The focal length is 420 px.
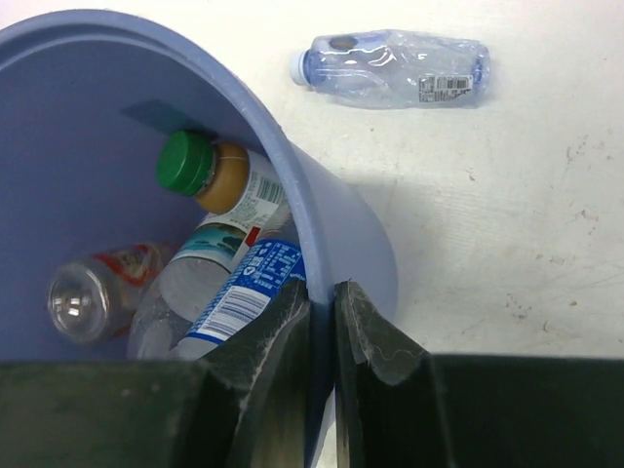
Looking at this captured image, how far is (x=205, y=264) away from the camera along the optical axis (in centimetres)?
28.0

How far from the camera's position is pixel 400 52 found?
0.36 metres

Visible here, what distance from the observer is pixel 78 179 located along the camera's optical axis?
0.28 meters

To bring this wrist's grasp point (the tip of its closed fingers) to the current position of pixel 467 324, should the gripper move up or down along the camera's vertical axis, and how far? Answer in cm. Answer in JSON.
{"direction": "down", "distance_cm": 6.1}

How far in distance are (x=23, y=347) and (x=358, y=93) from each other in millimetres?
326

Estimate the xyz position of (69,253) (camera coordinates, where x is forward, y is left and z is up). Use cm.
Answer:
(29.2, 16.3, -1.3)

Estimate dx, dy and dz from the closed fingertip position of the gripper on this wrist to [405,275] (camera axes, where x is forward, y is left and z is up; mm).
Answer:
(237, -82, -20)

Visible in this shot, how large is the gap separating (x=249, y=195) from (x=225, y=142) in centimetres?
4.1

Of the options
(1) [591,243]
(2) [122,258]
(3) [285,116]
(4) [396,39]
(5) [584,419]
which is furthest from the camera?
(3) [285,116]

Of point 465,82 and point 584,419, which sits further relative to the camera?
point 465,82

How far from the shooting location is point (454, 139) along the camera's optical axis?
1.232 feet

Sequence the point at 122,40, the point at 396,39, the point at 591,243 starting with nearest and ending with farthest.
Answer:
the point at 122,40 → the point at 591,243 → the point at 396,39

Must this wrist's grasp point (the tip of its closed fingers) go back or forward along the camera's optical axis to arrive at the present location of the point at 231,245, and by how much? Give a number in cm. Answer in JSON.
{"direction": "forward", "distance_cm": 13.7}

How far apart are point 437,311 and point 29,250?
0.31m

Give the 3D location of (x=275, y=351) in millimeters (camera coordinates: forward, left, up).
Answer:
(81, 7, -22)

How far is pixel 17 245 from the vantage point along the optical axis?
26.5 cm

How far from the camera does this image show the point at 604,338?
0.33 metres

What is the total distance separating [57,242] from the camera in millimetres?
284

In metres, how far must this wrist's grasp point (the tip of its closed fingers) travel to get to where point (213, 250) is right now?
0.15

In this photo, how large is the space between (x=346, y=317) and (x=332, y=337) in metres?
0.03

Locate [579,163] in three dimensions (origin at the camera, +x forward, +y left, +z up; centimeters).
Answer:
(33.7, -22.1, 5.8)

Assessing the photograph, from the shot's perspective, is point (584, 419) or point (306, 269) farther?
point (306, 269)

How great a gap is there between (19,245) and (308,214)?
224mm

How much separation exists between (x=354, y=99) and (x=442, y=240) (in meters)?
0.16

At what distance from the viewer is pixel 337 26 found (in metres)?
0.42

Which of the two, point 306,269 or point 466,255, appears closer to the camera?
point 306,269

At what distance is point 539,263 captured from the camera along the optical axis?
0.34 metres
